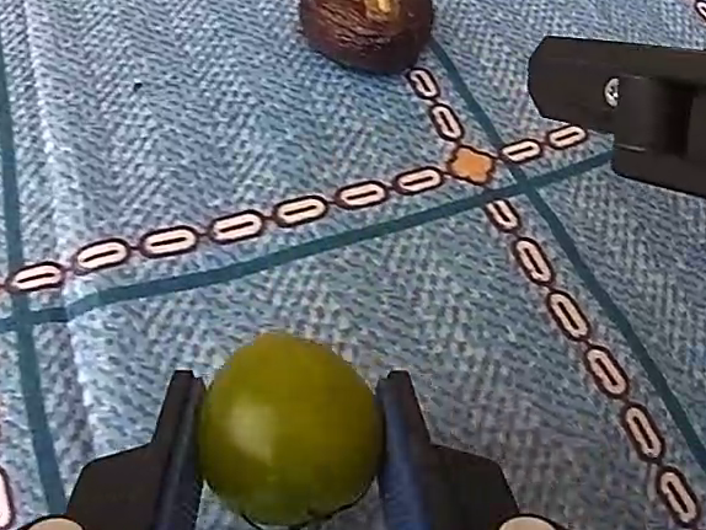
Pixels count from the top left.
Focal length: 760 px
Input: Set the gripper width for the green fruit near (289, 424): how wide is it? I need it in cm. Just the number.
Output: 2.8
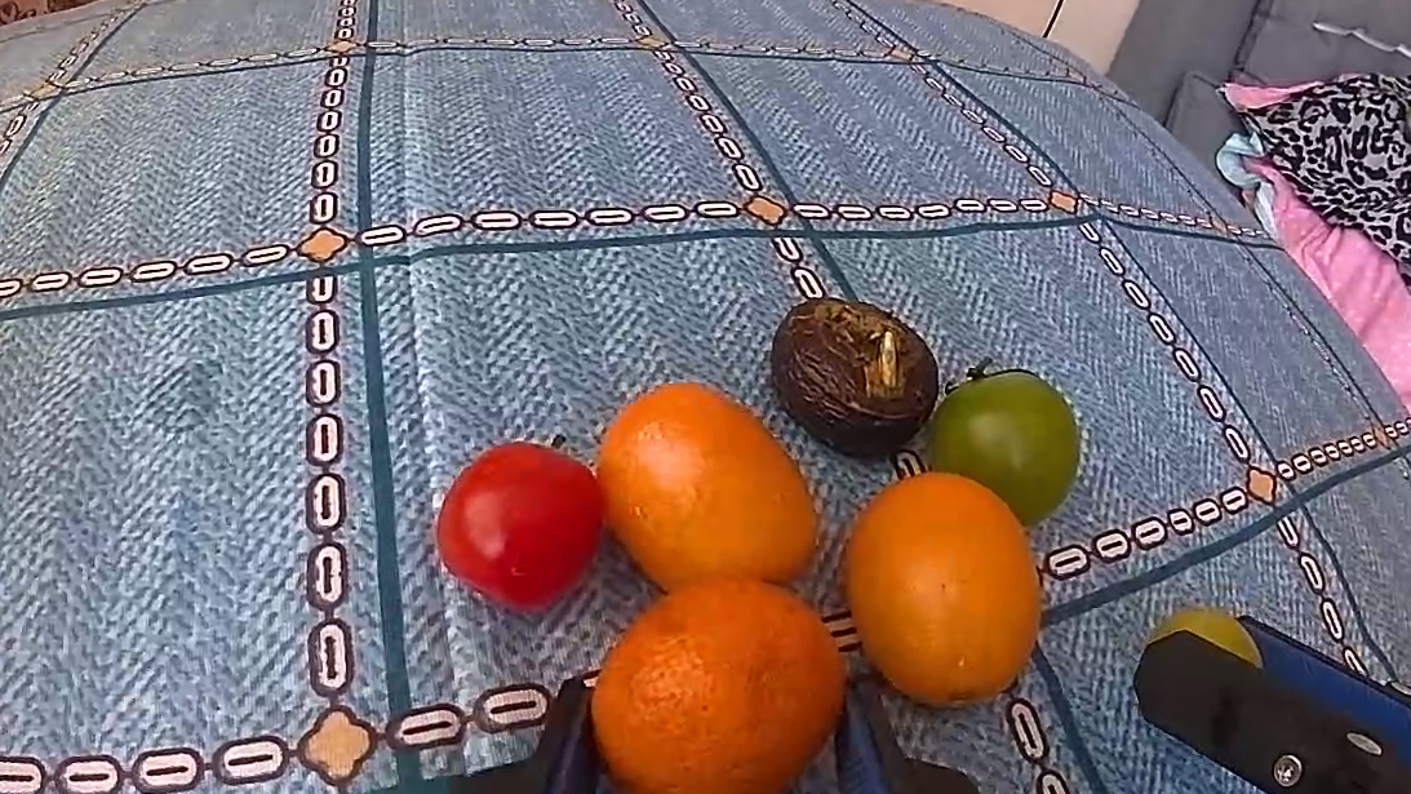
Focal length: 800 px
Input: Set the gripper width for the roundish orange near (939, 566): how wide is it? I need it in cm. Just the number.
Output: 3.4
